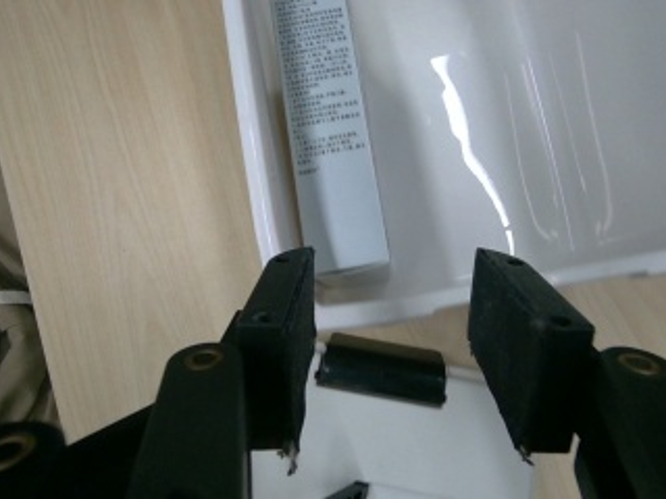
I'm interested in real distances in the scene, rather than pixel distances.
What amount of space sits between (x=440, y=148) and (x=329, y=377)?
6.16 inches

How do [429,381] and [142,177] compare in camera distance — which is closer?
[429,381]

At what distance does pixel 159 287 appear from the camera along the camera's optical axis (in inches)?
11.26

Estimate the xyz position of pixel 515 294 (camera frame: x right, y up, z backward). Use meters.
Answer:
(0.033, -0.008, -0.080)

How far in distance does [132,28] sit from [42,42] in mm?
64

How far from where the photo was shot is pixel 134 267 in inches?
11.39

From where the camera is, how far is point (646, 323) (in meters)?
0.262

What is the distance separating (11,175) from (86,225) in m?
0.064

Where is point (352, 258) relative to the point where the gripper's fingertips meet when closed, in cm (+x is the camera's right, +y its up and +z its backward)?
(-0.5, 0.3, -6.7)

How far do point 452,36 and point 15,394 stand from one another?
1.372 ft

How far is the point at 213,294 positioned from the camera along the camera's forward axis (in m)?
0.283

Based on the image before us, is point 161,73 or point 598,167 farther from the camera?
point 161,73

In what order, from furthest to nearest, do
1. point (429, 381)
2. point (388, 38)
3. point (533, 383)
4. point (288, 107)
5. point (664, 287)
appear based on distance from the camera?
1. point (388, 38)
2. point (664, 287)
3. point (429, 381)
4. point (288, 107)
5. point (533, 383)

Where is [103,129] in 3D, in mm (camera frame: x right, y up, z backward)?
(-153, 80, -306)

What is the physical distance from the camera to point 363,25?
0.988 ft

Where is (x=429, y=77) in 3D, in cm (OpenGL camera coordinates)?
(6.4, 11.3, -29.4)

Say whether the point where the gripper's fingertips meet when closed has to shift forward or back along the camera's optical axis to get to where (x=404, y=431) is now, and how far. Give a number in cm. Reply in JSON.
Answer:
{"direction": "forward", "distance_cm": 12.4}

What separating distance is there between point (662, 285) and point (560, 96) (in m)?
0.133

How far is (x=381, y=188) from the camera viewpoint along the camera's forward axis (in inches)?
11.16

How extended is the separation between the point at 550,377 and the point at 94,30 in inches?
14.30

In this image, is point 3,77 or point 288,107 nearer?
point 288,107

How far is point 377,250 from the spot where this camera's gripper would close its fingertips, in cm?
6.7

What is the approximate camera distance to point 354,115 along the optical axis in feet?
0.615

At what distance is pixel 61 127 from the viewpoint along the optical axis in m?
0.308

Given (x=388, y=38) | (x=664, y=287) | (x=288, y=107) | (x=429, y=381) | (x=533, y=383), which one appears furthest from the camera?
(x=388, y=38)

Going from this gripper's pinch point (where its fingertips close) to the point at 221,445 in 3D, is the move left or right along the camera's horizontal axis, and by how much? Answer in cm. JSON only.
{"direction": "left", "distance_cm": 2.5}

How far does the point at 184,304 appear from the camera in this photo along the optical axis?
28.3 centimetres
